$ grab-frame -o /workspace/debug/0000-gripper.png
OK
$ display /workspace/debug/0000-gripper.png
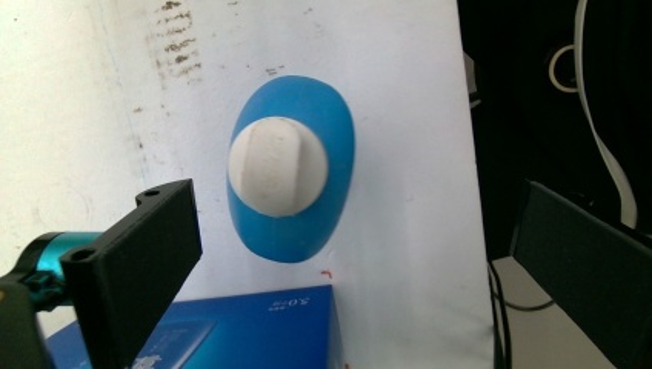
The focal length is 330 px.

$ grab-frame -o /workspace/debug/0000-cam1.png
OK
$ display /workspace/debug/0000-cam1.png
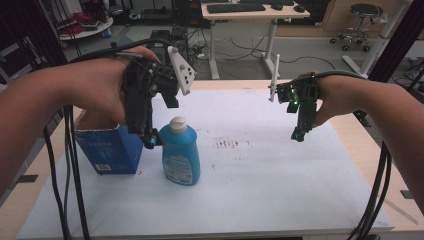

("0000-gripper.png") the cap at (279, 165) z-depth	10.0 centimetres.
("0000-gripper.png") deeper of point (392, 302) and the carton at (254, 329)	Point (392, 302).
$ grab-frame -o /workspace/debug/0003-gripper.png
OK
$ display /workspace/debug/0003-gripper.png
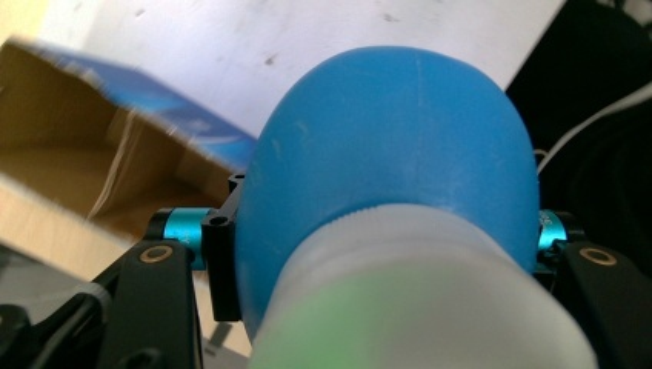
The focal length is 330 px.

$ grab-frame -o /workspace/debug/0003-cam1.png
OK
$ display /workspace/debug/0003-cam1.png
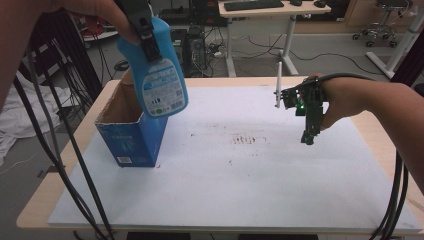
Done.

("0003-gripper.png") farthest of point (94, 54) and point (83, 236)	Point (83, 236).
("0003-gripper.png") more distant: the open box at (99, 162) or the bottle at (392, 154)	The open box.
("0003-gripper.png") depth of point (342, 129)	8.5 centimetres.
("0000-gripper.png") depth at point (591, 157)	37.9 centimetres.
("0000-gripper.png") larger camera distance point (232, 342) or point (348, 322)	Point (348, 322).
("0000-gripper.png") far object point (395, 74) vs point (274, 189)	Point (395, 74).
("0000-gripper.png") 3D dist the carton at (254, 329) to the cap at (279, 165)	19.5 centimetres.
